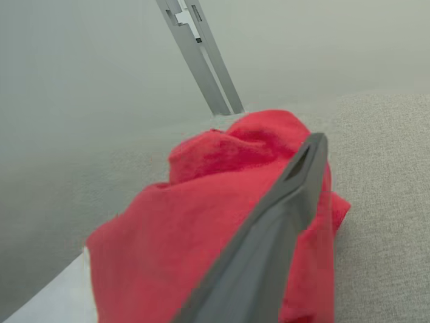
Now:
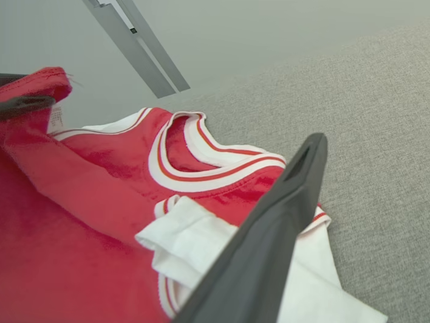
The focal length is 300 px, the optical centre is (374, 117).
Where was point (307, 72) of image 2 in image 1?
[361, 114]
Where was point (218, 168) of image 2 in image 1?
hidden
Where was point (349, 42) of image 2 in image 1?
[401, 89]
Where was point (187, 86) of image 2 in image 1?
[239, 104]
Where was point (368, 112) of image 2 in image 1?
[420, 165]
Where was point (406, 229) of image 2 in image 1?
out of view
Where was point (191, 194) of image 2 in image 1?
hidden
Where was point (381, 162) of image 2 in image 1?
out of view
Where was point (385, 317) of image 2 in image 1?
out of view
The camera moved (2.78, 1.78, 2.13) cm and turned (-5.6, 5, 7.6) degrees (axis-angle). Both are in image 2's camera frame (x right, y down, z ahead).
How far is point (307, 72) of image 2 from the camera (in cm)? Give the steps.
Same point in image 1: (361, 114)
Lens distortion: small
Corrected for the turn = (361, 114) rotated by (5.6, -5, -7.6) degrees = (332, 88)
Shift in x = 332 − 307 = 25 px
Pixels from centre = 332 − 374 = -42 px
Depth = (focal length × move right − pixels from centre × move ahead) ÷ shift = (300 × 2.78 − (-42) × 2.13) ÷ 25 = (834 − (-89.46)) ÷ 25 = 923.46 ÷ 25 = 36.9 cm
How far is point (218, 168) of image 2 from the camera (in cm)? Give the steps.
Same point in image 1: hidden, so can't triangulate
Estimated depth ≈ 24.1 cm
